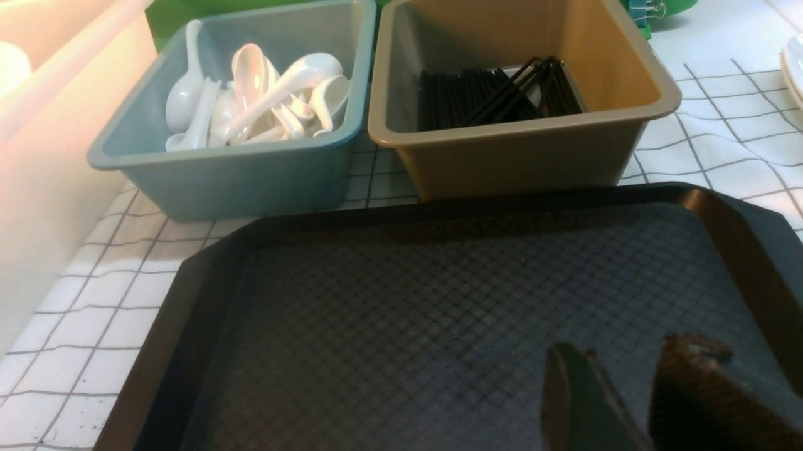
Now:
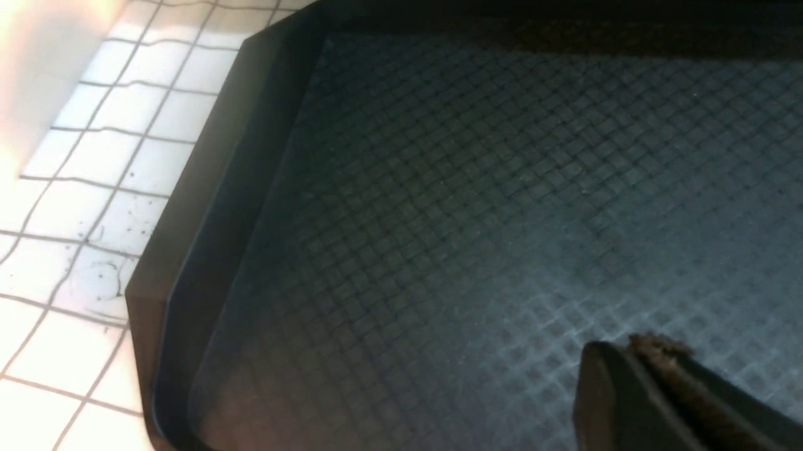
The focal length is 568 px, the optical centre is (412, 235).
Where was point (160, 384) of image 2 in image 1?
out of view
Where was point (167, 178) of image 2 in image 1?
[117, 379]
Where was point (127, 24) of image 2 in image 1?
[79, 263]
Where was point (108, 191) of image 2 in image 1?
[62, 398]
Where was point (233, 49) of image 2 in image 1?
[172, 271]
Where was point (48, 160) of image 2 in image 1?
[5, 380]
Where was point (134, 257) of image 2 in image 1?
[86, 448]
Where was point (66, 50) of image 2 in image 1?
[27, 287]
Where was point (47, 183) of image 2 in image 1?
[4, 399]
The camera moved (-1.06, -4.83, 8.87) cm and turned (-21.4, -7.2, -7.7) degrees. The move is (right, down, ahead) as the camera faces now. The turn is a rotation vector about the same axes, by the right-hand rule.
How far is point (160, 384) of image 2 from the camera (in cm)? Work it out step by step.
Match in image 1: out of view, so can't triangulate
Depth by eye ≈ 27.4 cm
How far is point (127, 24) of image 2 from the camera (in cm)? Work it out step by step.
Match in image 1: (79, 263)
Lens distortion: small
Corrected for the turn = (79, 263) rotated by (21.4, 7.2, 7.7) degrees = (165, 8)
Shift in x = 165 - 127 = 38 px
Pixels from centre = 165 - 412 = -247 px
Depth = (focal length × move right - pixels from centre × move ahead) / shift = (568 × (-1.06) - (-247) × 8.87) / 38 = (-602.08 - (-2190.89)) / 38 = 1588.81 / 38 = 41.8 cm
